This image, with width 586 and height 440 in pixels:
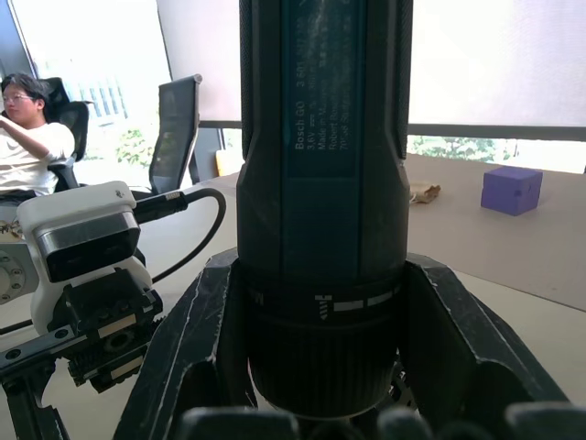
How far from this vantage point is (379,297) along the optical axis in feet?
0.240

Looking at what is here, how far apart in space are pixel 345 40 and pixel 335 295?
0.048 meters

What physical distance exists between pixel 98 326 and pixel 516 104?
0.908 m

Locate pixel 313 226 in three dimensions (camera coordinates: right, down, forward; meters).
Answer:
(0.004, 0.002, 0.069)

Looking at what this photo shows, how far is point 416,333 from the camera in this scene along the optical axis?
0.075m

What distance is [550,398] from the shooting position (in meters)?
0.053

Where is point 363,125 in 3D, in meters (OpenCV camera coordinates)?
(0.013, -0.017, 0.066)

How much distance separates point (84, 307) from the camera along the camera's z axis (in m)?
0.188

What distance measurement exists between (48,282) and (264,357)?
0.551 feet

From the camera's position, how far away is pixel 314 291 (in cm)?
7.0

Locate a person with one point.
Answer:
[32, 137]

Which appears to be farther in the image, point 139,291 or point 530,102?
point 530,102

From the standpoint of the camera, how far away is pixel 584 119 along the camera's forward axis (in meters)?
0.729

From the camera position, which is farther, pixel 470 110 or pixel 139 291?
pixel 470 110

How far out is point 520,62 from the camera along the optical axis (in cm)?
76.1

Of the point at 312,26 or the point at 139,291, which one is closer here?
the point at 312,26

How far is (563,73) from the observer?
0.725m

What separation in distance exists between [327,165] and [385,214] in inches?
0.60
